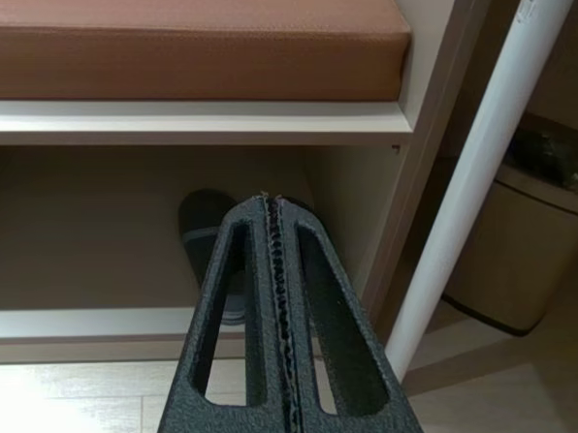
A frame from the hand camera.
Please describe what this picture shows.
A dark gripper points toward a low cubby holding dark footwear beneath a brown cushioned surface, with a white pole and a bin to the right.

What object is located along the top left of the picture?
It is a brown cushion.

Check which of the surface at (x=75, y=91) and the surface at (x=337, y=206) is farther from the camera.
surface at (x=337, y=206)

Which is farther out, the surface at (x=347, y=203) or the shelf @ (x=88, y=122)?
surface at (x=347, y=203)

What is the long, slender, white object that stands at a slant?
A white pole

